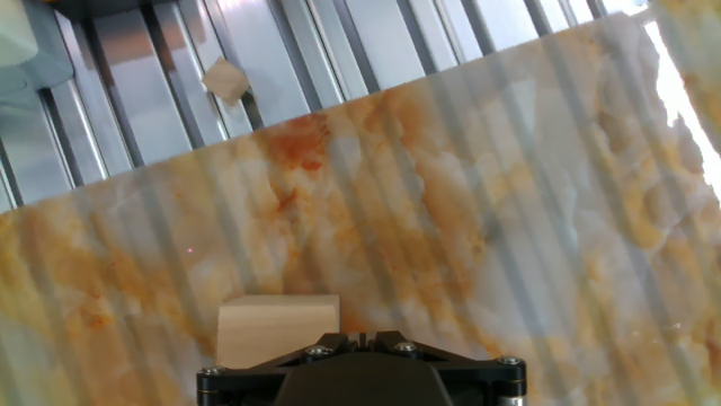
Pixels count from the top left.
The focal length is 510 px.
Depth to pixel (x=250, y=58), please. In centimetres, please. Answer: Approximately 33.5 centimetres.
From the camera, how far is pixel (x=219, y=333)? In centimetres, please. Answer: Its depth is about 26.6 centimetres.
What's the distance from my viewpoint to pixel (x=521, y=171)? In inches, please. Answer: It's 13.2 inches away.
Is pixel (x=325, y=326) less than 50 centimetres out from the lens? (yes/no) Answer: Yes.
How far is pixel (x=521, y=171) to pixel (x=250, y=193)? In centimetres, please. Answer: Just about 17.7 centimetres.
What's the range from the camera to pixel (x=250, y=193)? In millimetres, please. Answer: It's 328 millimetres away.
